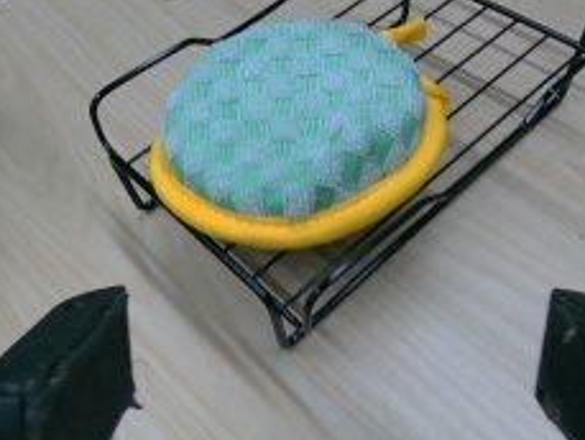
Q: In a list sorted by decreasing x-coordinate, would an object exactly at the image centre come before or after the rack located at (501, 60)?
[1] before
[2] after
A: [2]
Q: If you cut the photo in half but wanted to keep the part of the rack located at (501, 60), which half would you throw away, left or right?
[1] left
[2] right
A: [1]
